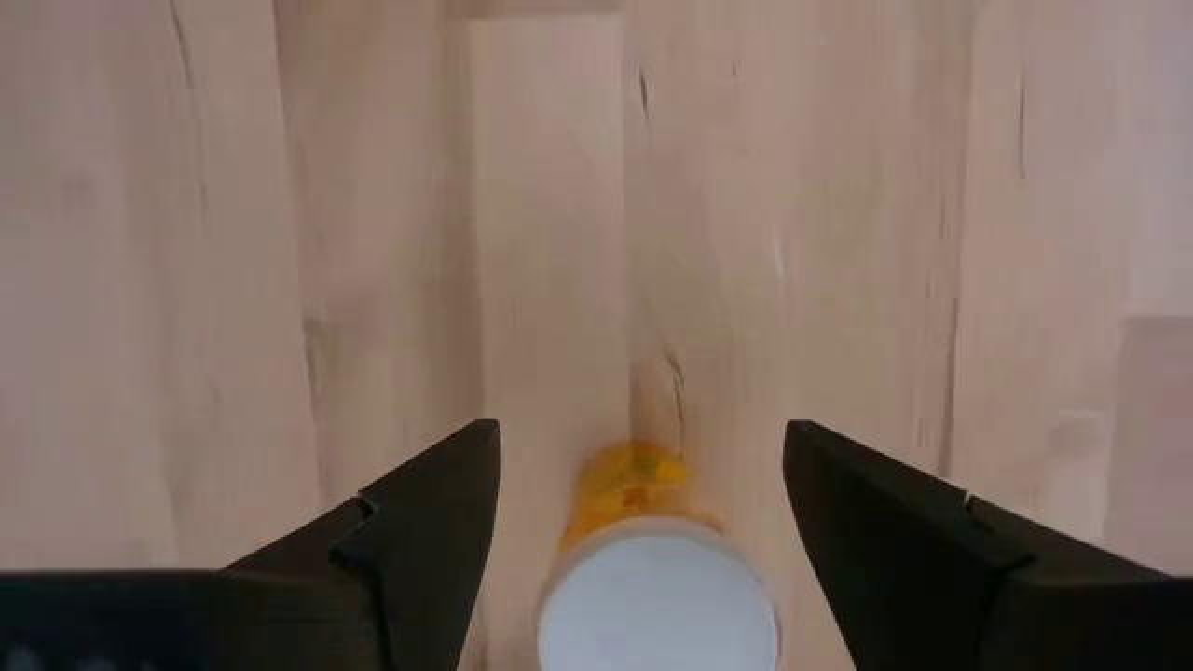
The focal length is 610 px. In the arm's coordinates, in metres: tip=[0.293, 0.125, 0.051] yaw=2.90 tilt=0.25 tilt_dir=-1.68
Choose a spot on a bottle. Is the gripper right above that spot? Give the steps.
Bottle: pixel (651, 558)
Where the gripper would land: (639, 382)
Gap right in the picture ≈ 0.001 m
Gap up in the picture ≈ -0.020 m
Picture right, in the arm's axes = (cos(yaw), sin(yaw)) = (cos(2.90), sin(2.90)) = (-0.971, 0.239)
Picture up, in the arm's axes = (-sin(yaw), cos(yaw)) = (-0.239, -0.971)
Move = gap right × picture right + gap up × picture up = 0.001 × (-0.971, 0.239) + (-0.020) × (-0.239, -0.971) = (0.004, 0.020) m
New position = tip + move = (0.293, 0.125) + (0.004, 0.020) = (0.297, 0.145) m
Distance to move = √(0.004² + 0.020²) = 0.02040 m
Lined up (within 0.02 m)? 0.02040 ≥ 0.02, so no
